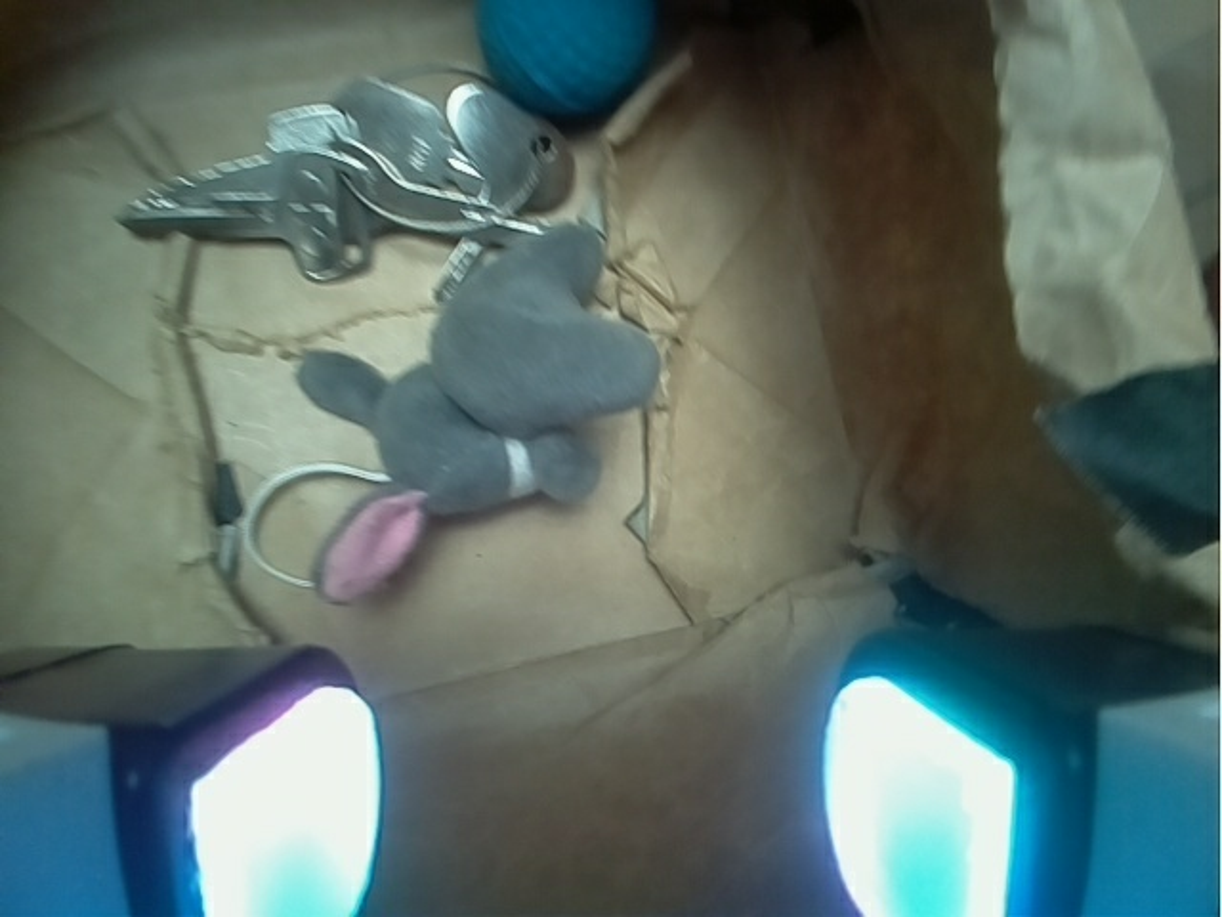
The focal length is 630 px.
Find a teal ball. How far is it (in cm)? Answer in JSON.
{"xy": [562, 50], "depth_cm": 13.5}
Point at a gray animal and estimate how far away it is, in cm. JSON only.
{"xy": [506, 394], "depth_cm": 12.8}
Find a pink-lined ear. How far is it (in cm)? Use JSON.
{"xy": [371, 547], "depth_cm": 13.4}
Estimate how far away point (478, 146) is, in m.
0.15
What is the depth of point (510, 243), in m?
0.15
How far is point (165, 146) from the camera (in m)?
0.14
